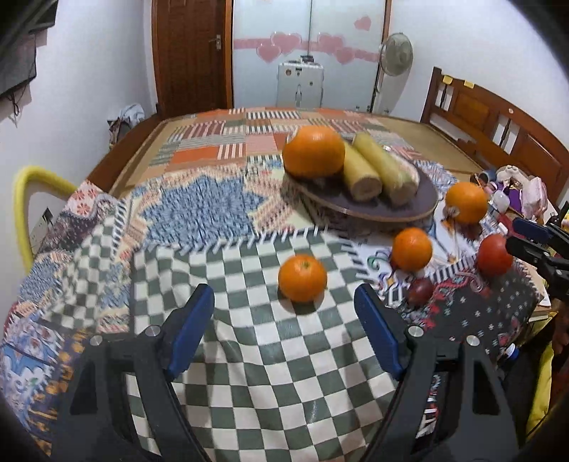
(1) distance from camera to the surface at (226, 63) in centimetres? A rough figure will do. Answer in a sentence.
Solution: The depth at the surface at (226, 63) is 145 centimetres.
(2) distance from camera to the surface at (281, 250) in centimetres? A rough figure will do. Answer in a sentence.
Solution: The depth at the surface at (281, 250) is 19 centimetres.
(3) distance from camera to the surface at (172, 244) in centimetres? A rough figure will do. Answer in a sentence.
Solution: The depth at the surface at (172, 244) is 18 centimetres.
